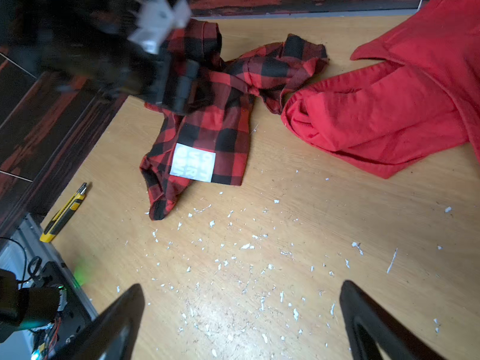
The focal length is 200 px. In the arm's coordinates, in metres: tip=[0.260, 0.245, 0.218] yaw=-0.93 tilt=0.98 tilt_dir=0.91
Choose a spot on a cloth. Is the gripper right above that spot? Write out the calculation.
Cloth: pixel (385, 114)
Going straight down, the gripper lands at: (291, 285)
Gap right in the picture ≈ 0.143 m
Gap up in the picture ≈ 0.174 m
Picture right, in the arm's axes = (cos(yaw), sin(yaw)) = (cos(-0.93), sin(-0.93)) = (0.598, -0.802)
Picture up, in the arm's axes = (-sin(yaw), cos(yaw)) = (0.802, 0.598)
Move = gap right * picture right + gap up * picture up = 0.143 * (0.598, -0.802) + 0.174 * (0.802, 0.598) = (0.225, -0.011) m
Goal = tip + move = (0.260, 0.245) + (0.225, -0.011) = (0.485, 0.234) m
Length of the move = sqrt(0.225^2 + (-0.011)^2) = 0.225 m
Lined up (within 0.02 m)? 0.225 >= 0.02, so no
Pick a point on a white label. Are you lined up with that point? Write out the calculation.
White label: pixel (193, 161)
Going straight down, the gripper lands at: (291, 285)
Gap right in the picture ≈ -0.132 m
Gap up in the picture ≈ 0.176 m
Picture right, in the arm's axes = (cos(yaw), sin(yaw)) = (cos(-0.93), sin(-0.93)) = (0.598, -0.802)
Picture up, in the arm's axes = (-sin(yaw), cos(yaw)) = (0.802, 0.598)
Move = gap right * picture right + gap up * picture up = -0.132 * (0.598, -0.802) + 0.176 * (0.802, 0.598) = (0.062, 0.211) m
Goal = tip + move = (0.260, 0.245) + (0.062, 0.211) = (0.322, 0.456) m
Length of the move = sqrt(0.062^2 + 0.211^2) = 0.220 m
Lined up (within 0.02 m)? 0.220 >= 0.02, so no
